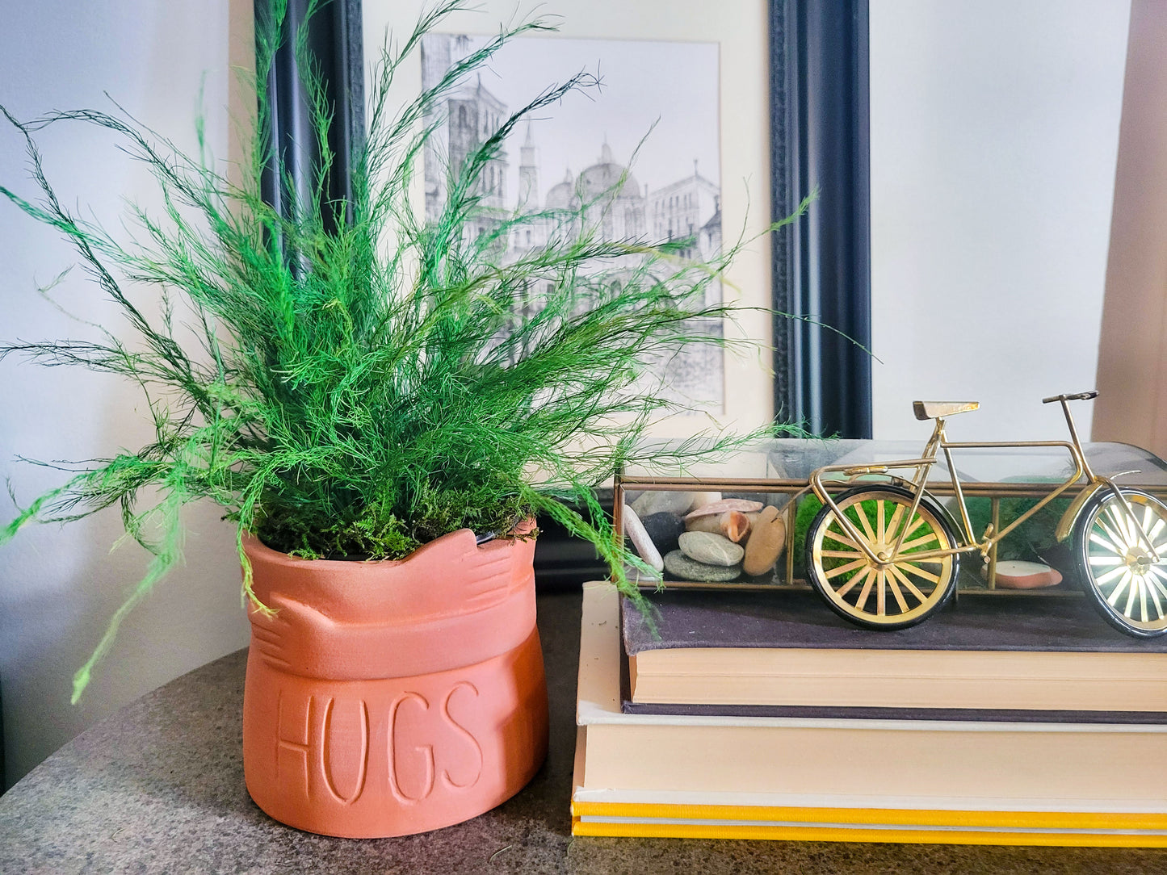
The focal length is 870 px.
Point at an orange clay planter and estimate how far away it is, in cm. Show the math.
Pixel: (392, 686)
Edge pixels: (245, 772), (532, 607)
Apparent span = √((532 - 245)² + (772 - 607)²) = 331 px
Real span ≈ 11.3 cm
Distance from the camera = focal length · real span / apparent span = 870 · 11.3 / 331 = 29.7 cm
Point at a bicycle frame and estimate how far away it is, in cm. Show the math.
Pixel: (957, 489)
Edge pixels: (820, 498), (1116, 487)
Apparent span = √((1116 - 820)² + (498 - 487)²) = 296 px
Real span ≈ 10.9 cm
Distance from the camera = focal length · real span / apparent span = 870 · 10.9 / 296 = 32.0 cm
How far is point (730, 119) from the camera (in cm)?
52.4
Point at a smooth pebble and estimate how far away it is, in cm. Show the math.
Pixel: (724, 508)
Edge pixels: (685, 515), (761, 503)
Apparent span = √((761 - 685)² + (515 - 503)²) = 77 px
Real span ≈ 3.1 cm
Distance from the camera = focal length · real span / apparent span = 870 · 3.1 / 77 = 35.0 cm
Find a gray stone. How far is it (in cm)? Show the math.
Pixel: (698, 570)
Edge pixels: (664, 563), (736, 576)
Apparent span = √((736 - 664)² + (576 - 563)²) = 73 px
Real span ≈ 3.0 cm
Distance from the camera = focal length · real span / apparent span = 870 · 3.0 / 73 = 35.8 cm
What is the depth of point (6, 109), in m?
0.52
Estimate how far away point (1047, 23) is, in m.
0.51
